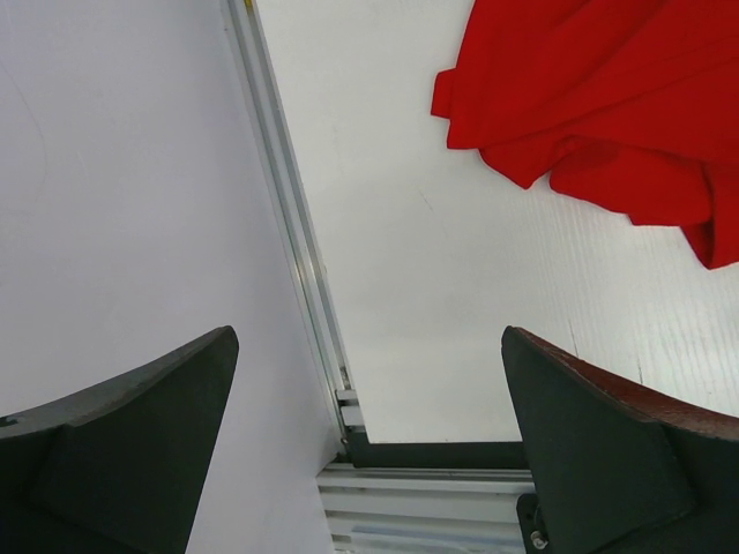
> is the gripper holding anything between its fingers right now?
No, the gripper is open and empty.
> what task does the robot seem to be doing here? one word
Folding
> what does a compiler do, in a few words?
Translates source code into machine code
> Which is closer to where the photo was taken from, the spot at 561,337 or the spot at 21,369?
The spot at 21,369
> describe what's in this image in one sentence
A wrist camera view shows two dark gripper fingers above a white surface with a crumpled red cloth at the upper right and metal framing along the left and bottom.
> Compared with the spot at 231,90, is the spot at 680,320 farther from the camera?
No
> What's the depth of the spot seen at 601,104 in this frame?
28.1 cm
